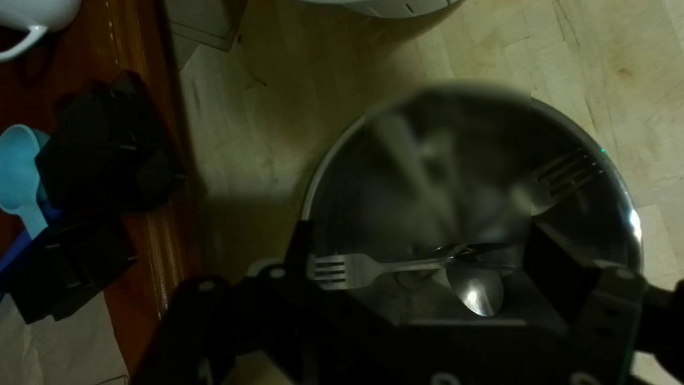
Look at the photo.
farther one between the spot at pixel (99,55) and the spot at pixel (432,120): the spot at pixel (99,55)
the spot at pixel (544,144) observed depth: 9.8 in
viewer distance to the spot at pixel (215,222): 18.9 in
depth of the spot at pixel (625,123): 12.3 in
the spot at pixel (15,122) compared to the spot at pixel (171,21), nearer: the spot at pixel (15,122)
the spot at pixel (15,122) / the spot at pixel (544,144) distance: 17.9 in
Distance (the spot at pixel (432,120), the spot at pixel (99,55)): 10.9 in
